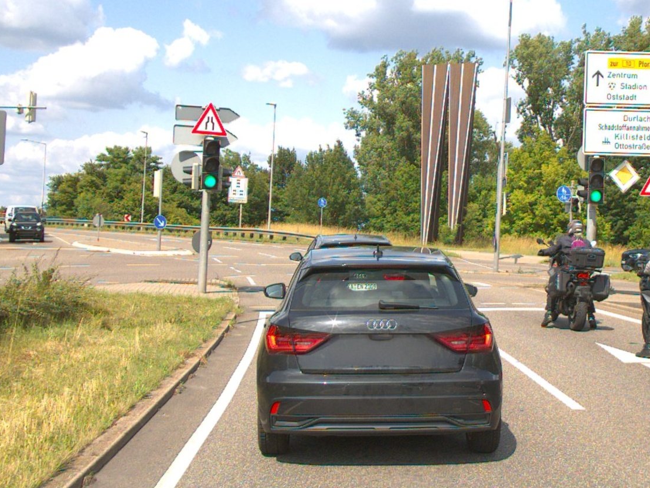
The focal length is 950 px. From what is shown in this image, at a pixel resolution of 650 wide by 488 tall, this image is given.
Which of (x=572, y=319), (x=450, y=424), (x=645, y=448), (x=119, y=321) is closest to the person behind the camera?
(x=450, y=424)

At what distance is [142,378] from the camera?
8.68 m

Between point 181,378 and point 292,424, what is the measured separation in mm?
3695

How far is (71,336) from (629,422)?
6.41 m

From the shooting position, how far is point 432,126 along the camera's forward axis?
6442 cm

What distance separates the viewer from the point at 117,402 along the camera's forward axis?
311 inches

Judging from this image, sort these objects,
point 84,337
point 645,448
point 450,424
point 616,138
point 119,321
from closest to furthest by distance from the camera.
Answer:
point 450,424, point 645,448, point 84,337, point 119,321, point 616,138

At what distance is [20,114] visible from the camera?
3925cm

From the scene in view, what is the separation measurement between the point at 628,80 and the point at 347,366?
62.5 feet

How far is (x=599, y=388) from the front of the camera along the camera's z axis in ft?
30.6

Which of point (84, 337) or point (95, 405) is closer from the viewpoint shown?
point (95, 405)

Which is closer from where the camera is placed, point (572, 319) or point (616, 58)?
point (572, 319)

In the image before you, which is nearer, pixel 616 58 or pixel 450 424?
pixel 450 424

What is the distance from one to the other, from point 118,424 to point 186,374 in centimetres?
266

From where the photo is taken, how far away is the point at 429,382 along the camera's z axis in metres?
6.14

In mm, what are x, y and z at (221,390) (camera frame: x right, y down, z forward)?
(-1011, 1372, 9435)

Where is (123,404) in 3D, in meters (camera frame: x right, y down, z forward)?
(-1.62, 1.23, 7.78)

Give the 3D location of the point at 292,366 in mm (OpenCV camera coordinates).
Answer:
(-208, 760, 6172)

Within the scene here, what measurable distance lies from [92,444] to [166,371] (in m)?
2.97

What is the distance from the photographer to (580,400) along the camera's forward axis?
858 centimetres

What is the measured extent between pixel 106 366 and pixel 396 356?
433 cm

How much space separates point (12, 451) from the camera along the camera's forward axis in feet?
19.9

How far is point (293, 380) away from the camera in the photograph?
20.5 feet
